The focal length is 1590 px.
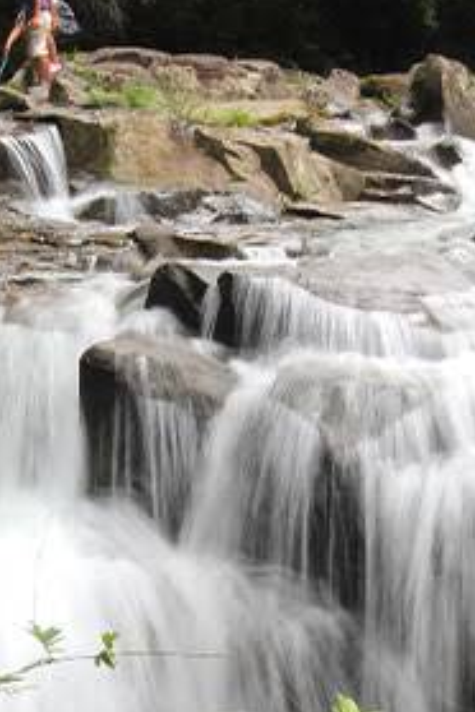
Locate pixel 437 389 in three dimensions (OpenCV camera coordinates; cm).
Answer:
(86, 15, 693)

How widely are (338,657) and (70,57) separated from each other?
1436 cm

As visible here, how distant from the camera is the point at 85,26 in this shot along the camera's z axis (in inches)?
891

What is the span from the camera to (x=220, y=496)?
6.60 meters

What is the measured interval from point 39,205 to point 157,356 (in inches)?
198

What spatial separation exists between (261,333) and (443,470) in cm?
161

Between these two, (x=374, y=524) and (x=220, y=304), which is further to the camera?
(x=220, y=304)

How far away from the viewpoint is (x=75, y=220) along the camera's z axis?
11.4m

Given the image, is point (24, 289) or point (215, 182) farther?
point (215, 182)

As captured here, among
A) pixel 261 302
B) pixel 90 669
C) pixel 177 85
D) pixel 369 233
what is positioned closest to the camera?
pixel 90 669

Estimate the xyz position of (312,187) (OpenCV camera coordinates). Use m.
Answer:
(0.62, -1.37, 13.38)

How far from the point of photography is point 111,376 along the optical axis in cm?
689

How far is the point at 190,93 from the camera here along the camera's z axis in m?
17.6

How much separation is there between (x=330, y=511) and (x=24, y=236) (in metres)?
4.62

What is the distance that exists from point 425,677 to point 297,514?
2.88 ft

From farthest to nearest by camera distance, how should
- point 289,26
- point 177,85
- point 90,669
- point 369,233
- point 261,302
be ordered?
point 289,26
point 177,85
point 369,233
point 261,302
point 90,669

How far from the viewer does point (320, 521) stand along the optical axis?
6.29 m

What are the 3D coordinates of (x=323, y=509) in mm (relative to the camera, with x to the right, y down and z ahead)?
(340, 608, 6304)

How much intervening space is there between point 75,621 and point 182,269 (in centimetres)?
258

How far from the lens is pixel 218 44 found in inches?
982

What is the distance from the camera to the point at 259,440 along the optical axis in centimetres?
668

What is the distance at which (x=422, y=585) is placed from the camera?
6040mm
